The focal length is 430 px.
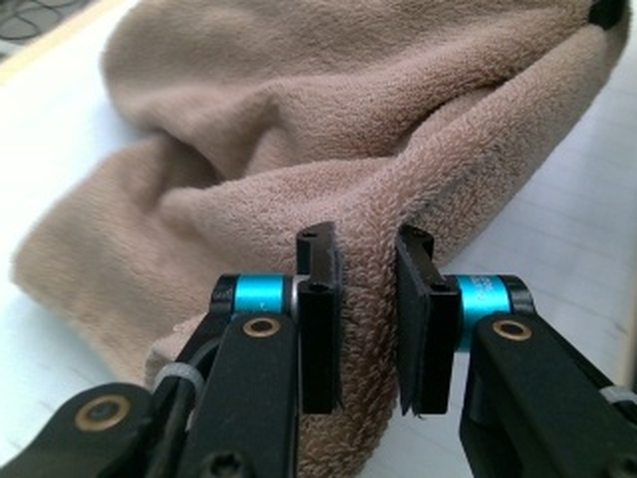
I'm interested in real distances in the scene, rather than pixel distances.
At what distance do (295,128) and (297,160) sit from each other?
0.01m

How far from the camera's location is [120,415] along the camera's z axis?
56 mm

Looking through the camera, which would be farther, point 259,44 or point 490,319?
point 259,44

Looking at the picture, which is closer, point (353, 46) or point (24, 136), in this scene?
point (353, 46)

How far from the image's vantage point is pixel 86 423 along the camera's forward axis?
2.15 inches

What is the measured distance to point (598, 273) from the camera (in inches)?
9.44

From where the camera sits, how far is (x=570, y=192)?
27.5 cm

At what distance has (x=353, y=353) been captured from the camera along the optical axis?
0.10 meters

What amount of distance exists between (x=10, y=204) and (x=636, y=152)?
0.43 metres

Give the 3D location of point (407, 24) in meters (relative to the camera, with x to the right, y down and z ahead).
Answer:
(0.041, -0.098, 0.197)

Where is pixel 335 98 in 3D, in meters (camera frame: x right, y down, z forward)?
(0.007, -0.061, 0.187)

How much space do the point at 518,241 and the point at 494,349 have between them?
8.32 inches

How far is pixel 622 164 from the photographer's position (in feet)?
0.94

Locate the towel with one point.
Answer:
[315, 128]

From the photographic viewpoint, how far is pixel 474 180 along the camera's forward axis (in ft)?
0.41

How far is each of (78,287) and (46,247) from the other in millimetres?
29

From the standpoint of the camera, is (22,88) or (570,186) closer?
(570,186)

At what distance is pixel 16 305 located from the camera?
251 mm
